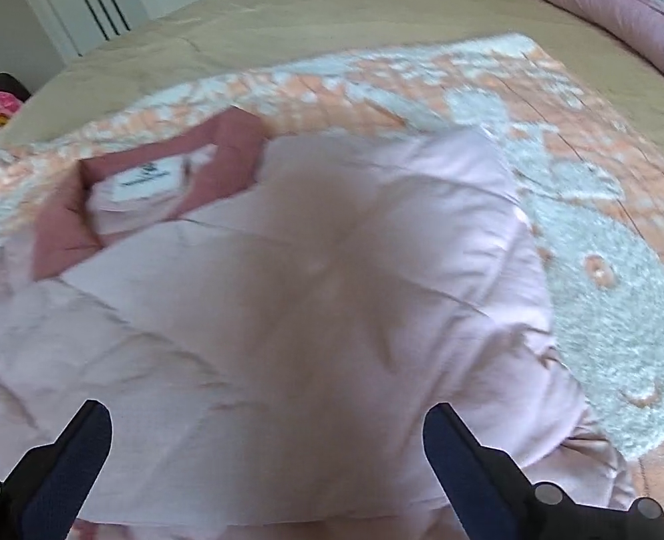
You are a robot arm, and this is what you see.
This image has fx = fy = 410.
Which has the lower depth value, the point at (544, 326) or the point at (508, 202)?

point at (544, 326)

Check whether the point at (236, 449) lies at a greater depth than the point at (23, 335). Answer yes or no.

no

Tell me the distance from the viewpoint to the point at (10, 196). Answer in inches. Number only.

18.5

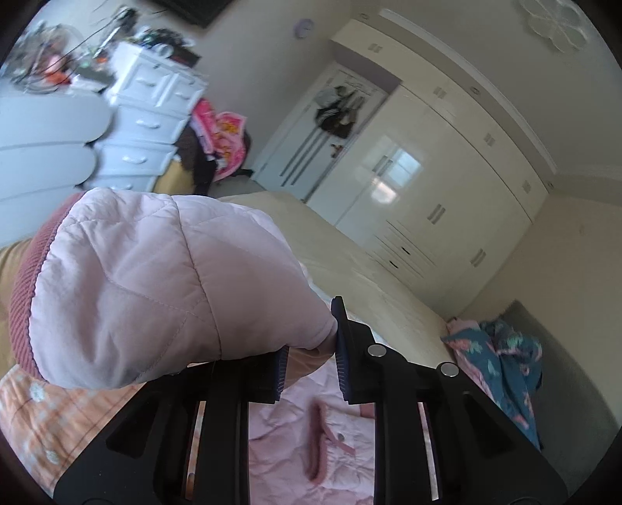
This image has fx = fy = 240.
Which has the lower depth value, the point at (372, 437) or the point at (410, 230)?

point at (372, 437)

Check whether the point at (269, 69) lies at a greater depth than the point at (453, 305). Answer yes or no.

no

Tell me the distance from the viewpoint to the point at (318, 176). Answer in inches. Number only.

117.4

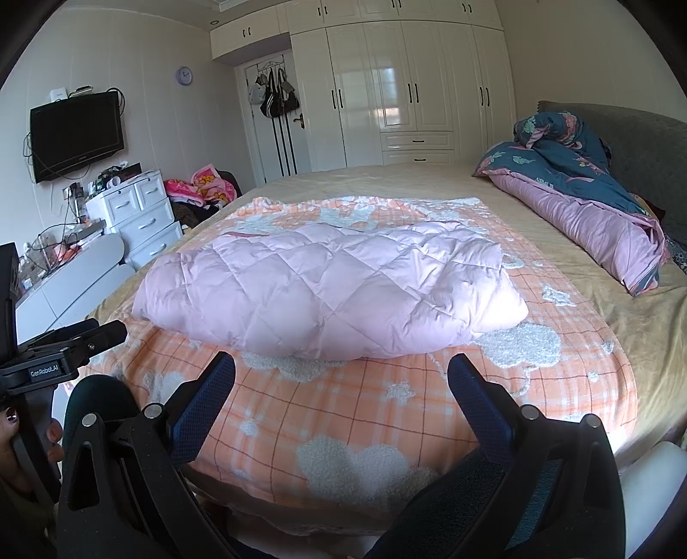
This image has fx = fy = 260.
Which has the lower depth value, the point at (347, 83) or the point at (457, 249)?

point at (457, 249)

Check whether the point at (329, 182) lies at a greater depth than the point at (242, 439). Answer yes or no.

yes

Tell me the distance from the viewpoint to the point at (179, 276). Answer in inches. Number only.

14.5

